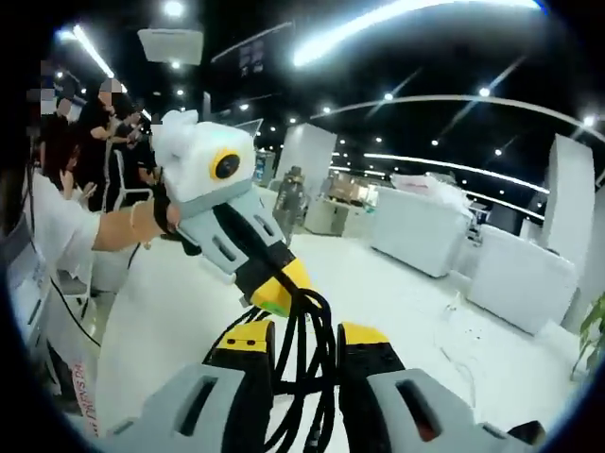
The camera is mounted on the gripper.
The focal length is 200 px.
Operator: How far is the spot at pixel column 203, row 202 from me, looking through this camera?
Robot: The depth is 14.4 centimeters.
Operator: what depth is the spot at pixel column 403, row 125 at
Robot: Its depth is about 366.3 centimeters.
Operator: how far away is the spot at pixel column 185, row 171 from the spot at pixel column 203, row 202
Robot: About 3.2 centimeters, straight-line.
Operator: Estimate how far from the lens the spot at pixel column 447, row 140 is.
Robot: It's about 332.2 centimeters away.
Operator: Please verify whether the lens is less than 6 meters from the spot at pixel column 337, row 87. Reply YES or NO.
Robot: YES
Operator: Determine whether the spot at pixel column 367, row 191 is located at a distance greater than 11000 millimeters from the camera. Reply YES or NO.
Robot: NO
